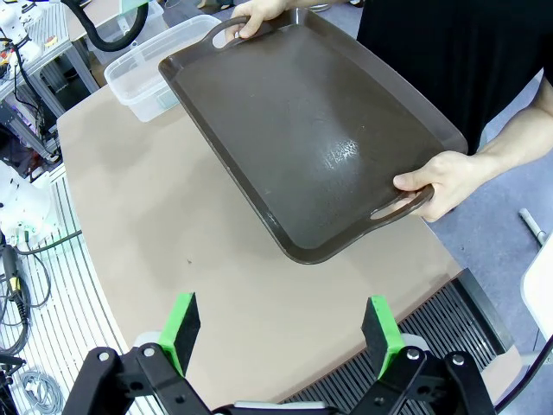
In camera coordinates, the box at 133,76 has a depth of 29.0 in.
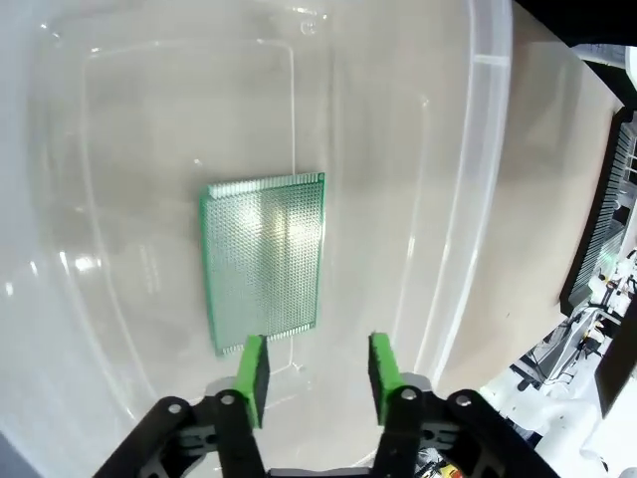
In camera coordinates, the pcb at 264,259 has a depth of 8.7 in.
